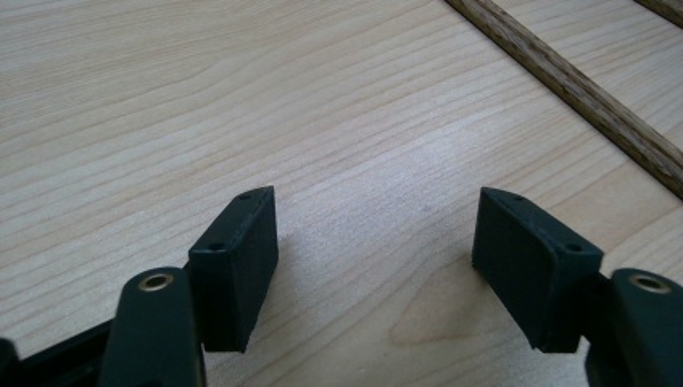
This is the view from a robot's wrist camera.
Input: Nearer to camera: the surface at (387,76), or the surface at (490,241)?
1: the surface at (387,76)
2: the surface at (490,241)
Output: 2
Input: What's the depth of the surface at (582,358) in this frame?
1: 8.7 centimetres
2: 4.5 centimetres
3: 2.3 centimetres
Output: 1
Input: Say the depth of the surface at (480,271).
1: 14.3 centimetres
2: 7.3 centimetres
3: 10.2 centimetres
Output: 3
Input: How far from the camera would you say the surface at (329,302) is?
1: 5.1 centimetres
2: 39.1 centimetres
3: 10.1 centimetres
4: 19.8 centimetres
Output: 3
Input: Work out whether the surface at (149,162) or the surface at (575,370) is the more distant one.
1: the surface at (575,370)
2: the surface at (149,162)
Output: 2
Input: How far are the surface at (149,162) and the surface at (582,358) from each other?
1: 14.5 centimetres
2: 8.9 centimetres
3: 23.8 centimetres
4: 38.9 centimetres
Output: 1
